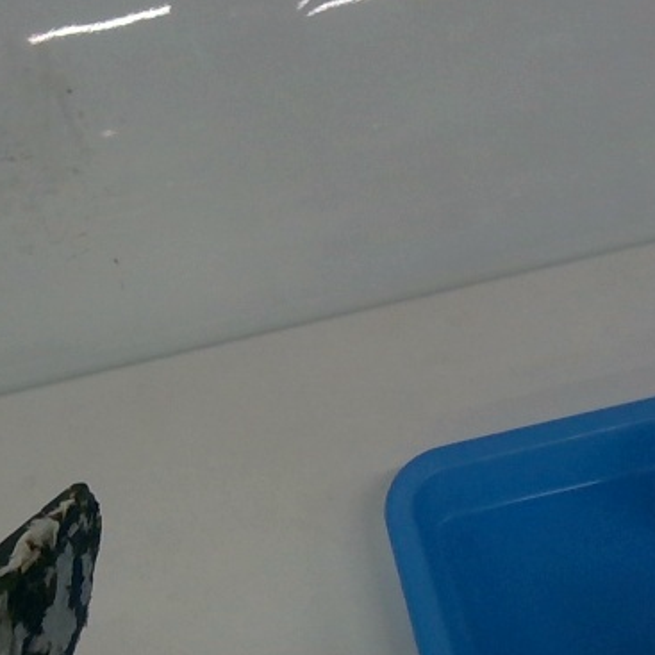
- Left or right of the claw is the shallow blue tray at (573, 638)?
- Right.
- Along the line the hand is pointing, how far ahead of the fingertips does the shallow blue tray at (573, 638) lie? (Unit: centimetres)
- That'd be 13 centimetres.
